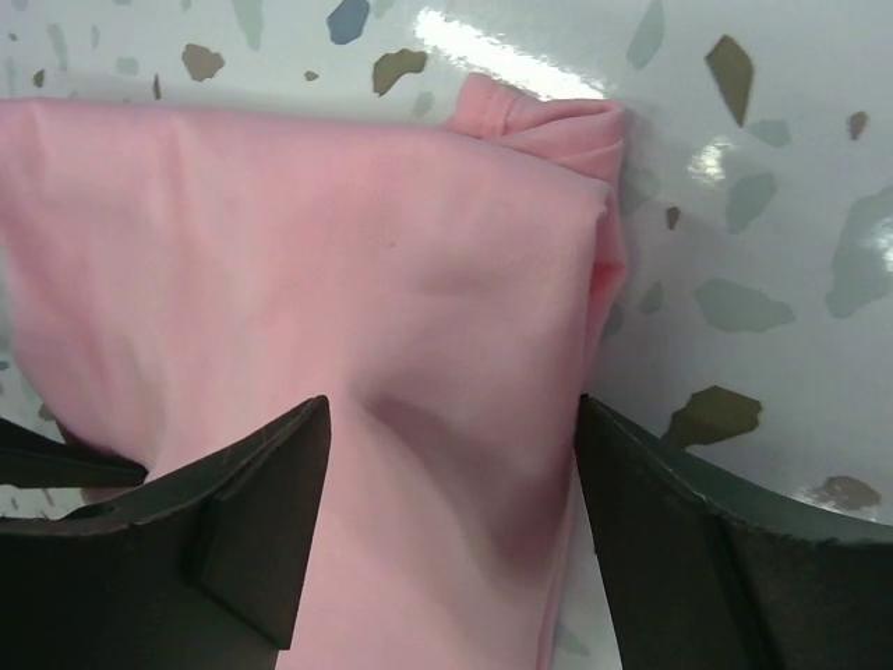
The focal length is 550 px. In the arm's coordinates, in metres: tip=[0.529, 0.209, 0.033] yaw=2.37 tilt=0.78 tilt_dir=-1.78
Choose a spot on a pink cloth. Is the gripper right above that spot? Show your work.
Pink cloth: at (215, 265)
Where the gripper would land: (456, 407)
Offset right in the picture ≈ -0.094 m
Offset up in the picture ≈ 0.034 m
Picture right, in the arm's axes = (cos(yaw), sin(yaw)) = (cos(2.37), sin(2.37)) = (-0.717, 0.697)
Picture up, in the arm's axes = (-sin(yaw), cos(yaw)) = (-0.697, -0.717)
Move = offset right × picture right + offset up × picture up = -0.094 × (-0.717, 0.697) + 0.034 × (-0.697, -0.717) = (0.044, -0.090) m
Goal = tip + move = (0.529, 0.209) + (0.044, -0.090) = (0.573, 0.119) m
Distance to move = √(0.044² + (-0.090)²) = 0.100 m
Lined up (within 0.02 m)? 0.100 ≥ 0.02, so no
